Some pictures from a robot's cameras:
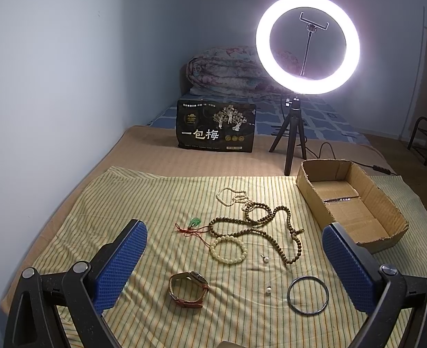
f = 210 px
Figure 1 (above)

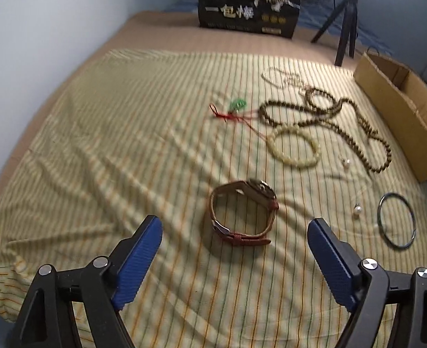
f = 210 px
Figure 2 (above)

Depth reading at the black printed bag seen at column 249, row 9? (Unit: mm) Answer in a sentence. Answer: The camera is separated from the black printed bag seen at column 249, row 9 by 373 mm.
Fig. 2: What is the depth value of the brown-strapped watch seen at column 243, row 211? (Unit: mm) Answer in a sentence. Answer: Along the camera's viewing axis, the brown-strapped watch seen at column 243, row 211 is 187 mm out.
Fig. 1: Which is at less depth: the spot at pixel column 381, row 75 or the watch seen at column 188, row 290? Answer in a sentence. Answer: Out of the spot at pixel column 381, row 75 and the watch seen at column 188, row 290, closest to the camera is the watch seen at column 188, row 290.
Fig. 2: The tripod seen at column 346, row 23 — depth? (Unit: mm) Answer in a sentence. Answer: From the look of it, the tripod seen at column 346, row 23 is 299 mm from the camera.
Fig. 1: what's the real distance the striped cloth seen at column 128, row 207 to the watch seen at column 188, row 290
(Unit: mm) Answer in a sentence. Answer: The straight-line distance between the striped cloth seen at column 128, row 207 and the watch seen at column 188, row 290 is 224 mm.
